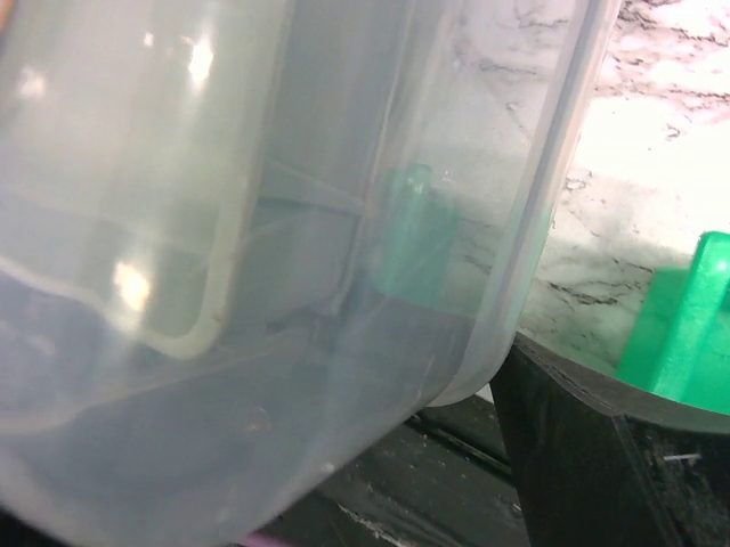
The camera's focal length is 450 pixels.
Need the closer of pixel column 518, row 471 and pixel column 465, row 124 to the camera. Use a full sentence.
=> Comparing how far pixel column 518, row 471 and pixel column 465, row 124 are from the camera, the nearer is pixel column 518, row 471.
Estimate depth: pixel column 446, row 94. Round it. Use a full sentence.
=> Looking through the camera, pixel column 446, row 94 is about 22 centimeters away.
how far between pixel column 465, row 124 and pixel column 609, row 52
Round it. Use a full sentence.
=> The vector from pixel column 465, row 124 to pixel column 609, row 52 has a length of 7 centimeters.
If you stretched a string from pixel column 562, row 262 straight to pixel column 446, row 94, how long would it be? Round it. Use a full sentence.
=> Taking depth into account, pixel column 562, row 262 and pixel column 446, row 94 are 10 centimeters apart.
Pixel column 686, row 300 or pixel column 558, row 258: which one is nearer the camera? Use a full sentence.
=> For pixel column 686, row 300 versus pixel column 558, row 258, closer to the camera is pixel column 686, row 300.
